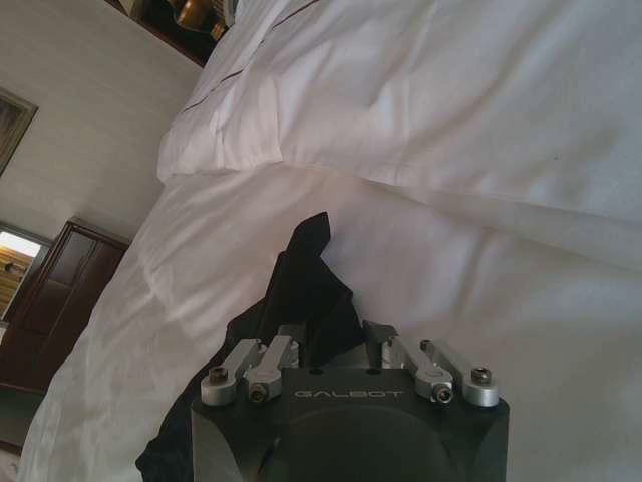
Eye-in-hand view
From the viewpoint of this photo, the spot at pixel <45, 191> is 287.1 cm away.
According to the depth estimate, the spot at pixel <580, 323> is 17.5 cm from the camera.
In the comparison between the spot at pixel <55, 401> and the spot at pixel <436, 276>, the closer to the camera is the spot at pixel <436, 276>.
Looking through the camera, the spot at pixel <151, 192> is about 321.2 cm away.
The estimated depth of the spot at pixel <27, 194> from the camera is 282.5 cm.
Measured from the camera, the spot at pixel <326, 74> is 30.3 cm away.
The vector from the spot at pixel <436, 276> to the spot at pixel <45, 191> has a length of 337.6 cm.
